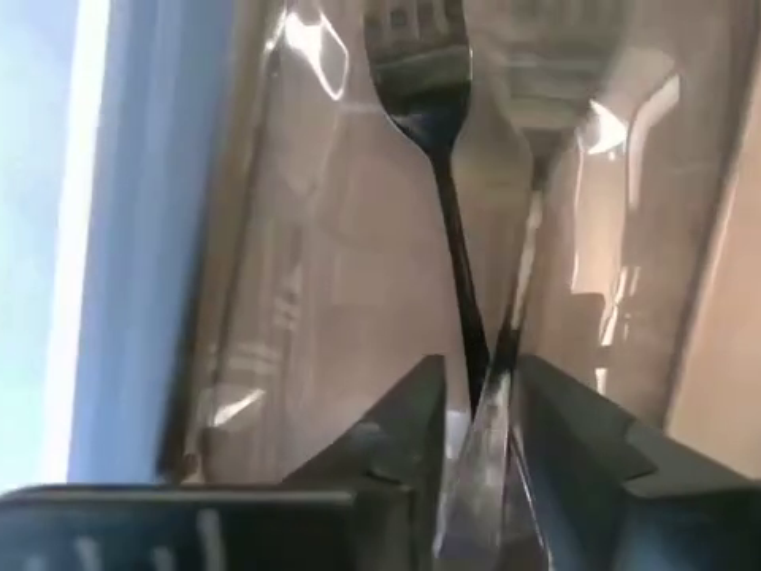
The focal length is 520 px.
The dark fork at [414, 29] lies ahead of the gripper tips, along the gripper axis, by 3.0 centimetres.
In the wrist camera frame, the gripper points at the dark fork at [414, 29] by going up.
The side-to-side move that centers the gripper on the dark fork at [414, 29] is 1.5 centimetres left.
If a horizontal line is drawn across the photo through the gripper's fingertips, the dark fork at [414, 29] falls above it.
